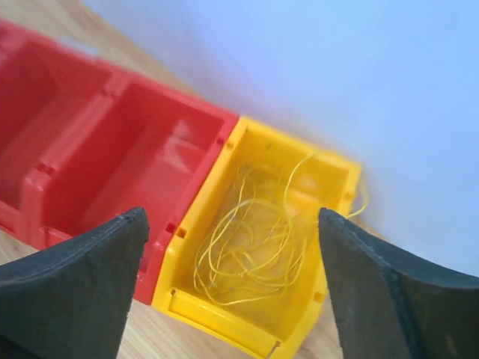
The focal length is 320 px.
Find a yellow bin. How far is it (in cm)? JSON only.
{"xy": [259, 336], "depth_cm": 25.2}
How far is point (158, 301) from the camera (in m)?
0.263
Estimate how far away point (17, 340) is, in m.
0.065
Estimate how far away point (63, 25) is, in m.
0.443
